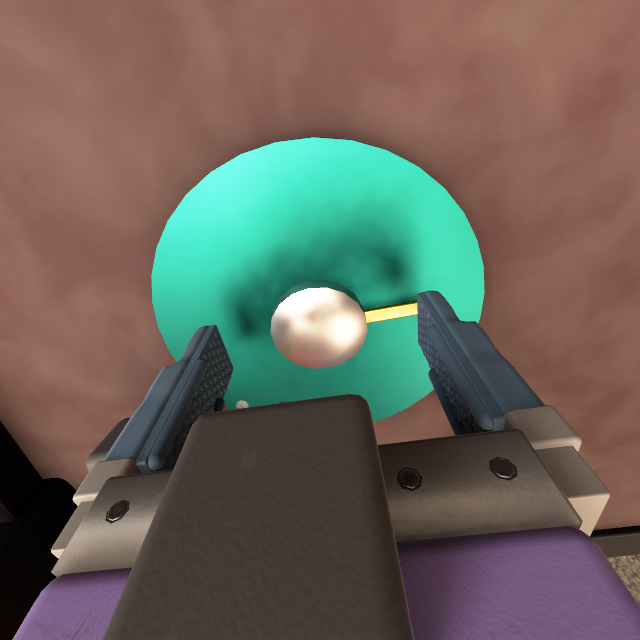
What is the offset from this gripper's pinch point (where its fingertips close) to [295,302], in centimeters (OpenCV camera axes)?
(-1.2, -1.5, 0.3)

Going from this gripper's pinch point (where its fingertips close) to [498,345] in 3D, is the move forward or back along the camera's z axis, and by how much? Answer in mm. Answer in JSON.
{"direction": "forward", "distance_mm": 47}

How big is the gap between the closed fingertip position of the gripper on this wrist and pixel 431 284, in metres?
0.065

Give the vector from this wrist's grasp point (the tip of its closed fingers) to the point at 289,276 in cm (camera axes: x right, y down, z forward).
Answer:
(-1.5, -2.9, 0.7)

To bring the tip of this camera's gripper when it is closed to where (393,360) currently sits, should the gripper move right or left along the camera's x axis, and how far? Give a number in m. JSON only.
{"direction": "right", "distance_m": 0.045}

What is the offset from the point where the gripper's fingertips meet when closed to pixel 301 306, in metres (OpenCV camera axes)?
(-0.009, -0.013, 0.002)

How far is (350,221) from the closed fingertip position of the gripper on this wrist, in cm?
5.5

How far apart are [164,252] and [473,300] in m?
0.161

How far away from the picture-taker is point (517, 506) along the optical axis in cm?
5.6

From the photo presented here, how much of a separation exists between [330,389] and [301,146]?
13.8cm

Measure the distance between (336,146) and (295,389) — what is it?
13.9 centimetres

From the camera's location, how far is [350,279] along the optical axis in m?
0.167

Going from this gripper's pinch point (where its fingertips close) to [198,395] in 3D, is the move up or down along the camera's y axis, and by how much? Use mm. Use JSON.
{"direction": "down", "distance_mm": 23}

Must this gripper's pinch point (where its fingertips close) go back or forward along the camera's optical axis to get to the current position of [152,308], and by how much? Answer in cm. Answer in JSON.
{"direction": "forward", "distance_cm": 3.0}

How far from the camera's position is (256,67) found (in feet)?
0.429

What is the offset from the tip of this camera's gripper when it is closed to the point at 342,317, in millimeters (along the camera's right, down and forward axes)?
(12, -8, 4)

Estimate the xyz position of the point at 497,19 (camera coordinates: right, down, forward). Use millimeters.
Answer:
(68, -115, 124)

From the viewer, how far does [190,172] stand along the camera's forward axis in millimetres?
151

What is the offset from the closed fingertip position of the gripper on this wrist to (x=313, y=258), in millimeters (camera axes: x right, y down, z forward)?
(-3, -37, 2)

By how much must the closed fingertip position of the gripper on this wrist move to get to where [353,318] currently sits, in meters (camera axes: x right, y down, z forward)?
(0.018, -0.007, 0.007)
